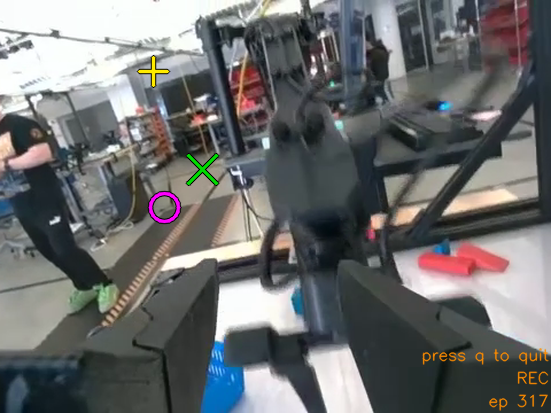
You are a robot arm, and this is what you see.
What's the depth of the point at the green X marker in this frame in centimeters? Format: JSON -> {"value_cm": 545}
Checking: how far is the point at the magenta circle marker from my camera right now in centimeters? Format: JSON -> {"value_cm": 463}
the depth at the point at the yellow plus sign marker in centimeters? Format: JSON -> {"value_cm": 493}
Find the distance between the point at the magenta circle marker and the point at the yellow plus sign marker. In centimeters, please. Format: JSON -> {"value_cm": 188}
